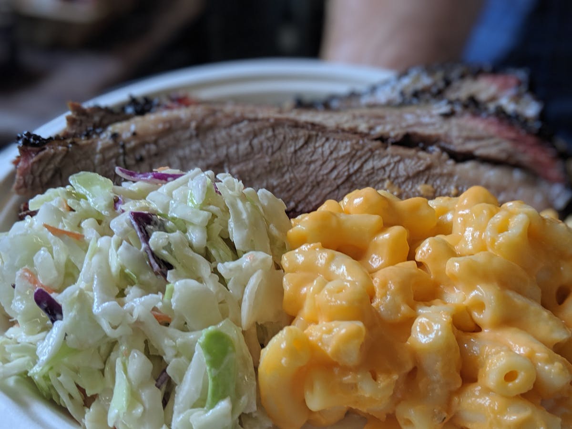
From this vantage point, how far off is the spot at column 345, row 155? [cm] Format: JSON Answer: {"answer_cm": 29.5}
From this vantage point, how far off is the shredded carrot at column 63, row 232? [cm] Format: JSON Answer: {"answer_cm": 23.2}
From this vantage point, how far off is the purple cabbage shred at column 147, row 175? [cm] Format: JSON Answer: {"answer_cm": 25.1}
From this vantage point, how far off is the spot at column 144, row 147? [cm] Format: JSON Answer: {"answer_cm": 28.8}
